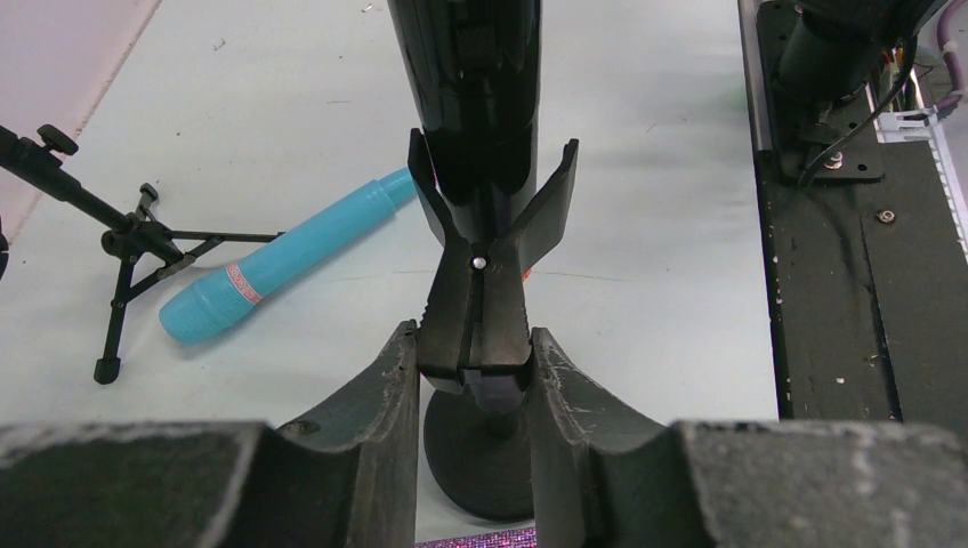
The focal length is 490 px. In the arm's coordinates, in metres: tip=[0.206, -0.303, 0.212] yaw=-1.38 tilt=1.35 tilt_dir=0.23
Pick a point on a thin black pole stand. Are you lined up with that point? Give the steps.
Thin black pole stand: pixel (139, 236)
Going straight down, the gripper lands at: (482, 337)
Error right in the image ≈ -0.303 m
Error up in the image ≈ 0.152 m
Image right, in the arm's axes = (cos(yaw), sin(yaw)) = (cos(-1.38), sin(-1.38)) = (0.190, -0.982)
Image up, in the arm's axes = (-sin(yaw), cos(yaw)) = (0.982, 0.190)
Move = error right * image right + error up * image up = -0.303 * (0.190, -0.982) + 0.152 * (0.982, 0.190) = (0.092, 0.326) m
New position = tip + move = (0.206, -0.303) + (0.092, 0.326) = (0.298, 0.023) m
Distance to move = sqrt(0.092^2 + 0.326^2) = 0.339 m
Lined up (within 0.02 m)? 0.339 >= 0.02, so no
